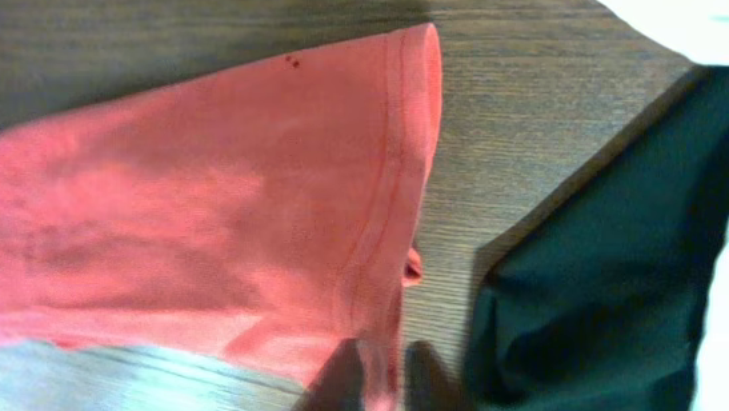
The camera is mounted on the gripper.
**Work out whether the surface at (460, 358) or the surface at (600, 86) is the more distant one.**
surface at (460, 358)

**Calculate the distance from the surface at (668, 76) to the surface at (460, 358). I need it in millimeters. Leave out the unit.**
137

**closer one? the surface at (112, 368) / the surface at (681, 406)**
surface at (681, 406)

